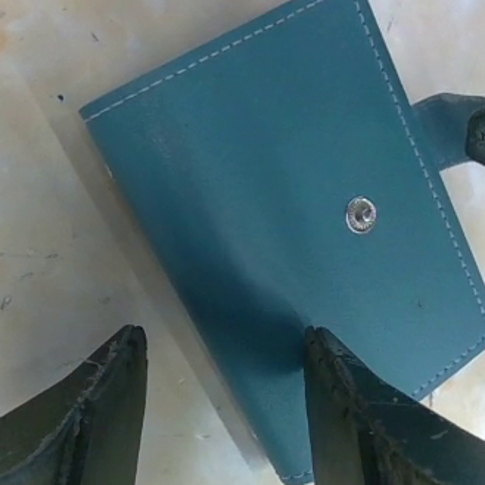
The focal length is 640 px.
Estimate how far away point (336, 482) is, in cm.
10.3
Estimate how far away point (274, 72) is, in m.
0.14
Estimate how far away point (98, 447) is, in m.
0.09
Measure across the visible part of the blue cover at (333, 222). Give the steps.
True size: about 7.1 cm
Edge pixels: (183, 300), (436, 170)
Apparent size = sqrt((436 - 183)^2 + (300 - 170)^2) = 284 px
